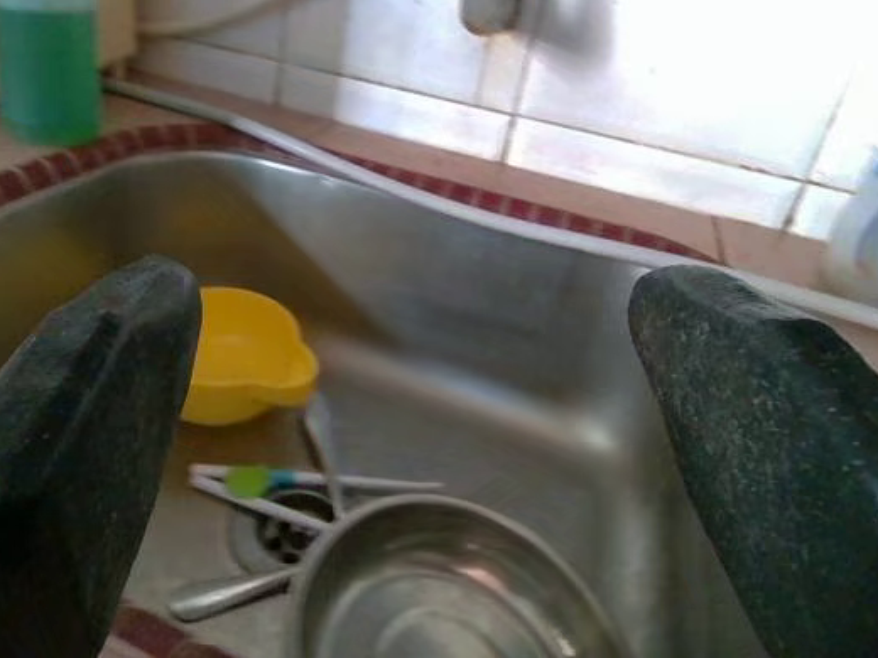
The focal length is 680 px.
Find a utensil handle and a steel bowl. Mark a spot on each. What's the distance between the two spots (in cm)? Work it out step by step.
Utensil handle: at (200, 599), depth ≈ 34.0 cm
Steel bowl: at (421, 574), depth ≈ 34.4 cm
Offset across the image ≈ 11.2 cm
Depth offset = 34.4 - 34.0 = 0.4 cm
Total distance = √(offset across the image² + depth offset²) = √(11.2² + 0.4²) = 11.2 cm
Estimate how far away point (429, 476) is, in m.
0.421
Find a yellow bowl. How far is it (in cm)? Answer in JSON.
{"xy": [255, 366], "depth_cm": 44.6}
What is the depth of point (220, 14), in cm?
54.1
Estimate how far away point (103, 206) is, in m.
0.435
